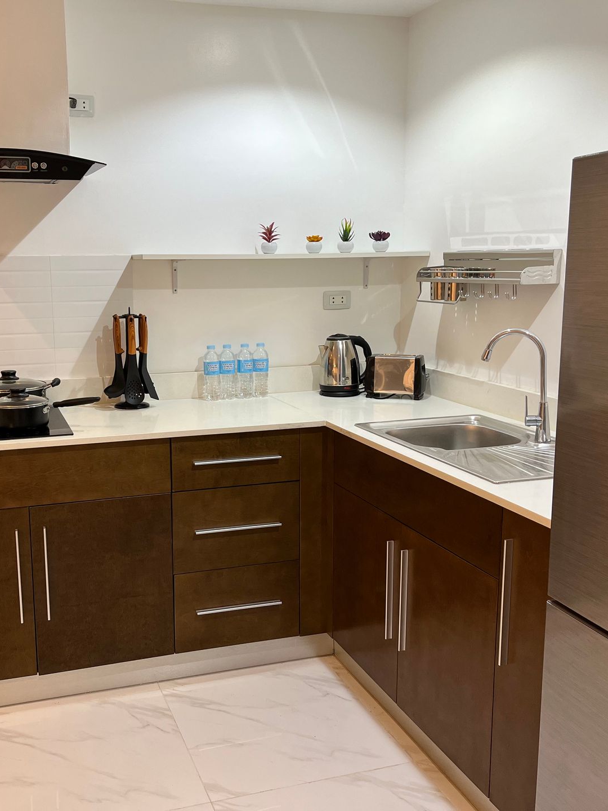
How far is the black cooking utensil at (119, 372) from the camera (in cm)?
291.4
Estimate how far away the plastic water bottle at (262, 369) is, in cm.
319.9
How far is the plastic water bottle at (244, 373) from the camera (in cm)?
316.0
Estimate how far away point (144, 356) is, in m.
2.926
